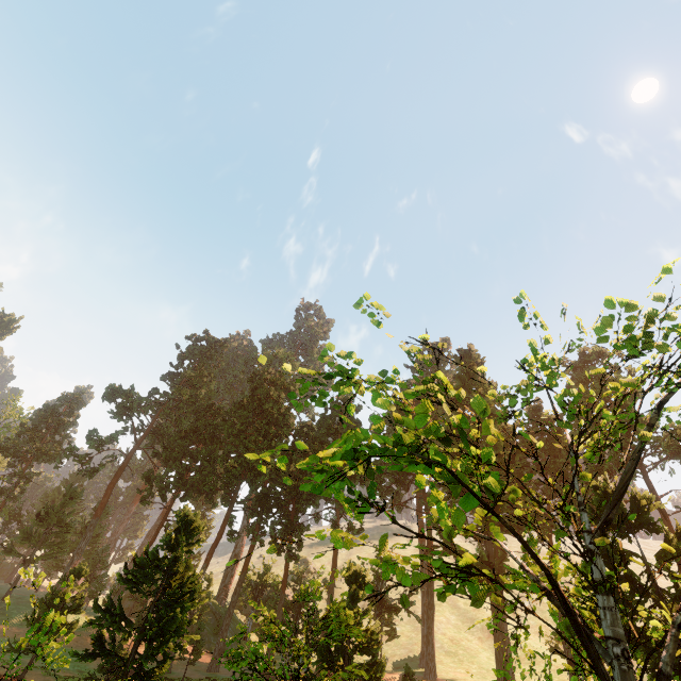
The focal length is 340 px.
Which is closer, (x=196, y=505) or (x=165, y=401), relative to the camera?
(x=165, y=401)

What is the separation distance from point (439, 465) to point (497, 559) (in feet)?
116

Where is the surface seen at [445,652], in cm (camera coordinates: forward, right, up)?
(3691, 1136, -3385)

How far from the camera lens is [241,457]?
36469 millimetres

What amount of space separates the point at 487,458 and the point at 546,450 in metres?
33.8

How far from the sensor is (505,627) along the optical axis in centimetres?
2920

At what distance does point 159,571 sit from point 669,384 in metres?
19.7

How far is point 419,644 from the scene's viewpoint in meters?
38.0

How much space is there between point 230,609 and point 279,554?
28.4ft

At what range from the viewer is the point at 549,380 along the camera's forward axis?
5.70m

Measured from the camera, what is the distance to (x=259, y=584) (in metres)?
44.0

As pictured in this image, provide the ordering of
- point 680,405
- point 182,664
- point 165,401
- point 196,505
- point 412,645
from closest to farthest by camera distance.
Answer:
point 680,405 → point 182,664 → point 412,645 → point 165,401 → point 196,505

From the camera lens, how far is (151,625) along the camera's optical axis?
46.2 feet

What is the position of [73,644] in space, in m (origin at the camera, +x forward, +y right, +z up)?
(29.55, -23.13, -26.36)

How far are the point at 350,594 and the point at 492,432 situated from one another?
20059mm

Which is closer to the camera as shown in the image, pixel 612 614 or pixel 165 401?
pixel 612 614

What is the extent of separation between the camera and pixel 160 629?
46.1 ft

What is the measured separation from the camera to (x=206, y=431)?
4238 centimetres

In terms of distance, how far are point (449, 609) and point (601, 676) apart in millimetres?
54655

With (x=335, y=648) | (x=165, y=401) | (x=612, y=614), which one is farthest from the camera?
(x=165, y=401)

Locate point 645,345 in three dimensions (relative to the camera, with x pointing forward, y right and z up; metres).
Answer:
(4.42, 3.96, -0.06)

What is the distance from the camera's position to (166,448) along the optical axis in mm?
39312

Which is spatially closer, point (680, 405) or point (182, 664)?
point (680, 405)
